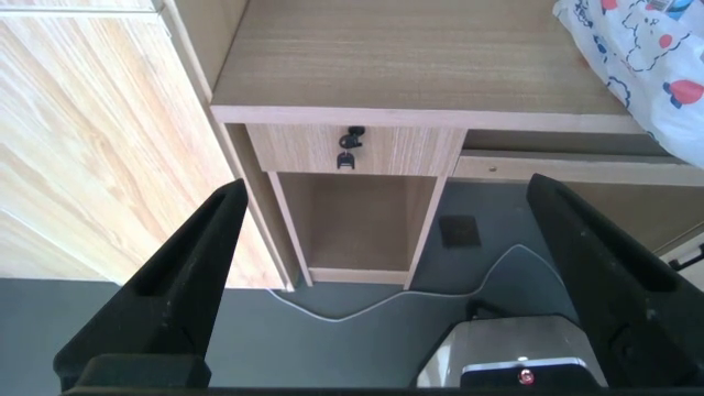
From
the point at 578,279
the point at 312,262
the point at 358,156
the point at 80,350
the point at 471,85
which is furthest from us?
the point at 312,262

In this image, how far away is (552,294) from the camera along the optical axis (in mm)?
1025

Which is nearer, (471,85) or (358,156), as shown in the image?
(471,85)

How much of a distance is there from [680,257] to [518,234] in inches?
15.48

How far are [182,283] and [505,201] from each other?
122.5 centimetres

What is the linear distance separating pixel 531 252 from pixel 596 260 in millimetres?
1115

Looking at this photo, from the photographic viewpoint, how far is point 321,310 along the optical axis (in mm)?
1009

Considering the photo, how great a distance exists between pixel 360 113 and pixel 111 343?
0.391 metres

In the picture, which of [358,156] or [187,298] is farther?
[358,156]

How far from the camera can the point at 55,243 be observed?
2.528 feet

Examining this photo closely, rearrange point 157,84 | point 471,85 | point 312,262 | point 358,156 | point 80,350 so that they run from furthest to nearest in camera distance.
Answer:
point 312,262
point 358,156
point 471,85
point 157,84
point 80,350

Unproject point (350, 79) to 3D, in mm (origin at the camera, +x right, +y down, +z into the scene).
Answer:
(-1, -162, 454)

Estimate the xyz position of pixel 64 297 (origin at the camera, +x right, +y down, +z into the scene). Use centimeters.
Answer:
(-82.6, 25.6, 104.1)

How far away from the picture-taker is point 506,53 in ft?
1.599

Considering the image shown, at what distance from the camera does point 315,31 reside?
0.509 meters

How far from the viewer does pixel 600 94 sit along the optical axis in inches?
17.59

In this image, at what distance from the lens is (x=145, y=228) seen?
0.695 metres

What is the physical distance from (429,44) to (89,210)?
64.1cm

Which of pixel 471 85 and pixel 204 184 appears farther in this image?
pixel 204 184

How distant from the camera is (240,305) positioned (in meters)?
1.015

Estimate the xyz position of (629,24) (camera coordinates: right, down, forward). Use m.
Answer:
(0.285, -0.189, 0.367)

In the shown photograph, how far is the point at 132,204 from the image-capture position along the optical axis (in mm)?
624

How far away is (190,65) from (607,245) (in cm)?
42.7
